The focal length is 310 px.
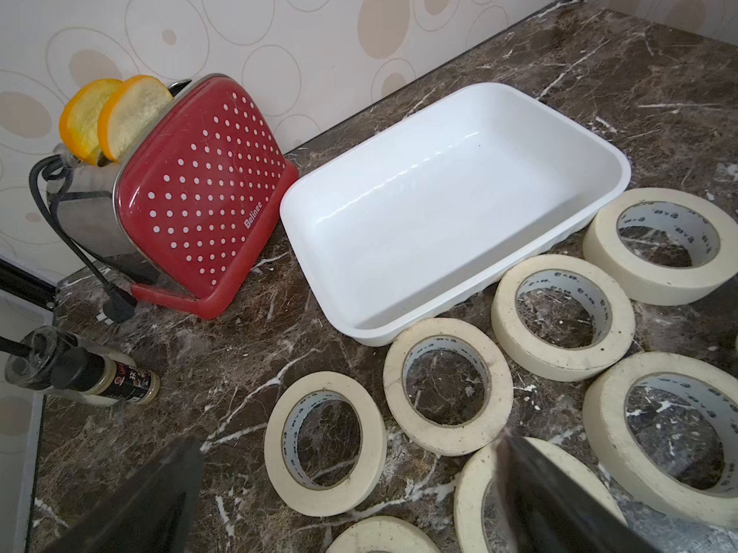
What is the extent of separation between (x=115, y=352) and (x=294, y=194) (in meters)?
0.299

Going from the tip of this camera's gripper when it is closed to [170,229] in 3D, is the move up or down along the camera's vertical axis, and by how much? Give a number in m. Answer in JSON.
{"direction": "up", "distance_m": 0.098}

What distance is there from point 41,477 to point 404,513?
1.450 ft

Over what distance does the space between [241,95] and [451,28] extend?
466 millimetres

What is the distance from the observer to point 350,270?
0.414 metres

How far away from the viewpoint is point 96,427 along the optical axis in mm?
372

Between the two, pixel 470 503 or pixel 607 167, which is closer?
pixel 470 503

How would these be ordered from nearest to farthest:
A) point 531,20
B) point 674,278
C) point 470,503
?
point 470,503
point 674,278
point 531,20

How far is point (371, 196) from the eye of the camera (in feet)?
1.554

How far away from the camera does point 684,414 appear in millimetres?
286

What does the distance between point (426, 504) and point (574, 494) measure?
255 mm

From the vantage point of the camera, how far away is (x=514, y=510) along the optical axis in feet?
0.298

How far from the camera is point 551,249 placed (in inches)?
15.11

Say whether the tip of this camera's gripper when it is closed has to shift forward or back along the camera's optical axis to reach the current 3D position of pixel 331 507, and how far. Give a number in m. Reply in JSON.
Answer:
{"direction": "forward", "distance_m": 0.165}

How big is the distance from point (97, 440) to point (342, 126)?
585 millimetres

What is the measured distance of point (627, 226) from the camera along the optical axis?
380 mm

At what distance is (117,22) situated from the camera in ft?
1.273

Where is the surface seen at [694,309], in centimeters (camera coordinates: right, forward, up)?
(31.6, 32.6, -3.0)

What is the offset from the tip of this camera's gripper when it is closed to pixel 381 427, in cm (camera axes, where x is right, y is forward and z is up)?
(1.6, 18.9, -7.9)

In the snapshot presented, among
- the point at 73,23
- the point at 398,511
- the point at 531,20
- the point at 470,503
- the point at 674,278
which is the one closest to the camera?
the point at 470,503

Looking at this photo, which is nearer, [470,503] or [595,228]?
[470,503]

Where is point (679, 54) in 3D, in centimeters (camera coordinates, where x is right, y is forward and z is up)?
(46.8, 50.4, 31.6)

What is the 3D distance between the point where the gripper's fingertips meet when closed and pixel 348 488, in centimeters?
20.8

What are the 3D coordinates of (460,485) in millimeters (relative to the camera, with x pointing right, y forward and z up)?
(72, 255, -157)

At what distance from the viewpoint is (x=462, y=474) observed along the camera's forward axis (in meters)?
0.264

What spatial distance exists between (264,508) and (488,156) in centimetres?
50.1

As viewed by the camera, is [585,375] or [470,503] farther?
[585,375]
